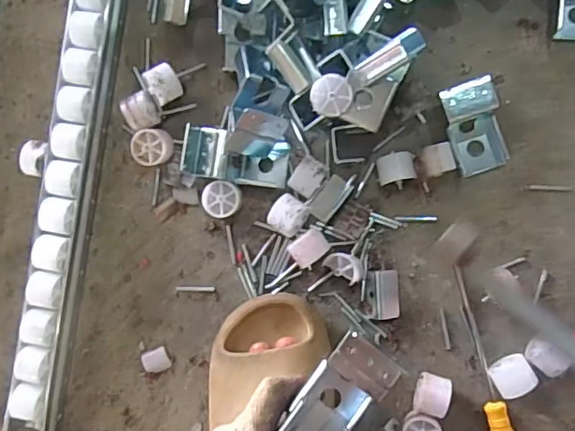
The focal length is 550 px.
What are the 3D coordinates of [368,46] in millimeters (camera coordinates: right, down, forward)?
(75, -155, 504)

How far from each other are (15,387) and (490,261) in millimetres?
464

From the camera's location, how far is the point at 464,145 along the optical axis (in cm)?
51.2

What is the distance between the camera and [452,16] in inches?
20.48

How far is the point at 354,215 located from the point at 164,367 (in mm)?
239

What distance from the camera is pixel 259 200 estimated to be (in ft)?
1.768

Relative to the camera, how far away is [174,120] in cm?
54.6

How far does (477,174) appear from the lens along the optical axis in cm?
51.2

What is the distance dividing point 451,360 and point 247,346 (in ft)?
0.622

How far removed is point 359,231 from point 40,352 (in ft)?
1.088

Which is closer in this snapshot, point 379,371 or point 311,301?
point 379,371

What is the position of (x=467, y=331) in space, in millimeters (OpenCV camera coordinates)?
(166, 107, 507)

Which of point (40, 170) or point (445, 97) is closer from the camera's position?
point (445, 97)

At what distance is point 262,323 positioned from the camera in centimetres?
50.8

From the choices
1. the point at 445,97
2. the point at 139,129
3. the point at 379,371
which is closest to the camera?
the point at 379,371

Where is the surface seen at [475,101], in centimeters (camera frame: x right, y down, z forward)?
(16.2, -9.9, 47.4)

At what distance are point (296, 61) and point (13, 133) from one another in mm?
305

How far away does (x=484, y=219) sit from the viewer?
0.503 meters

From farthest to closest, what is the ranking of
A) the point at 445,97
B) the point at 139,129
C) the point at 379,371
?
the point at 139,129, the point at 445,97, the point at 379,371

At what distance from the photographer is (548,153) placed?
0.505 metres

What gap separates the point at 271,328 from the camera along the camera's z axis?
0.510 metres

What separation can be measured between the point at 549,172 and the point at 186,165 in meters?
0.334
